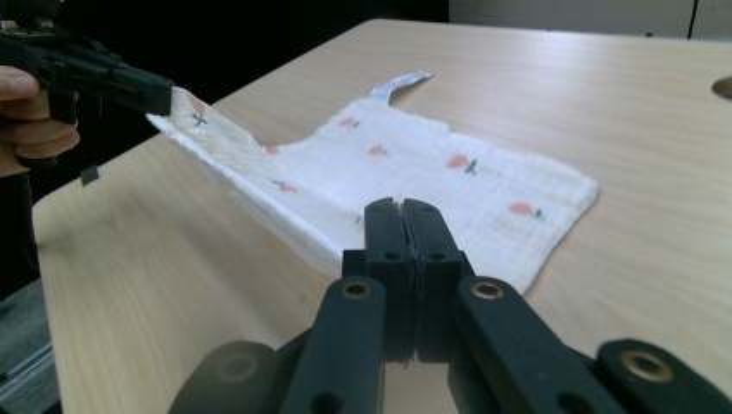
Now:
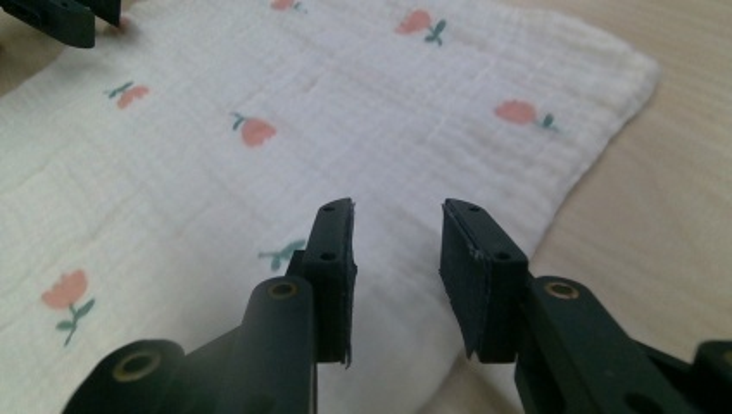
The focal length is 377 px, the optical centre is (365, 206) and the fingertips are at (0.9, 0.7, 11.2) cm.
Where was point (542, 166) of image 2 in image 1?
[537, 236]
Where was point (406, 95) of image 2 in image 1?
[457, 202]
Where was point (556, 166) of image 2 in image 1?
[544, 236]
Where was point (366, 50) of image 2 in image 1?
[430, 178]
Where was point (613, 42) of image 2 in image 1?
[572, 171]
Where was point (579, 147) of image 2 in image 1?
[556, 226]
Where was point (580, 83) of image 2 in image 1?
[556, 193]
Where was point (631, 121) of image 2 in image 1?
[585, 212]
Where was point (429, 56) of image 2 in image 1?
[468, 180]
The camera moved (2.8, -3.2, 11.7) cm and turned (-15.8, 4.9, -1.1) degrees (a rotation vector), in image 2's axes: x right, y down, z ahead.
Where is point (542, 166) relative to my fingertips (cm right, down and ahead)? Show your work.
Match in image 1: (537, 236)
Lens distortion: small
With the camera's turn undone = (537, 236) rotated by (15.8, -4.9, 1.1) degrees = (502, 135)
Shift in x = 502 - 542 = -40 px
Pixels from centre = 502 - 365 = 137 px
Depth = (focal length * move right - pixels from centre * move ahead) / shift = (377 * 2.8 - 137 * 11.7) / (-40) = (1055.6 - 1602.9) / (-40) = -547.3 / (-40) = 13.7 cm
Right of the camera = (x - centre x) * depth / focal length = (542 - 365) * 13.7 / 377 = 6.4 cm
Down from the camera = (y - centre y) * depth / focal length = (166 - 206) * 13.7 / 377 = -1.5 cm
Offset = (right, down, depth) - fingertips = (6.4, -1.5, 13.7) - (0.9, 0.7, 11.2) = (5.5, -2.2, 2.5) cm
Between the fingers? no
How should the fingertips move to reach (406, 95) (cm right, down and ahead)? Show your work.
Match in image 1: (457, 202)
Lens distortion: small
With the camera's turn undone = (457, 202) rotated by (15.8, -4.9, 1.1) degrees = (427, 97)
Shift in x = 427 - 406 = 21 px
Pixels from centre = 427 - 365 = 62 px
Depth = (focal length * move right - pixels from centre * move ahead) / shift = (377 * 2.8 - 62 * 11.7) / 21 = (1055.6 - 725.4) / 21 = 330.2 / 21 = 15.7 cm
Right of the camera = (x - centre x) * depth / focal length = (406 - 365) * 15.7 / 377 = 1.7 cm
Down from the camera = (y - centre y) * depth / focal length = (95 - 206) * 15.7 / 377 = -4.6 cm
Offset = (right, down, depth) - fingertips = (1.7, -4.6, 15.7) - (0.9, 0.7, 11.2) = (0.8, -5.3, 4.5) cm
Between the fingers? no
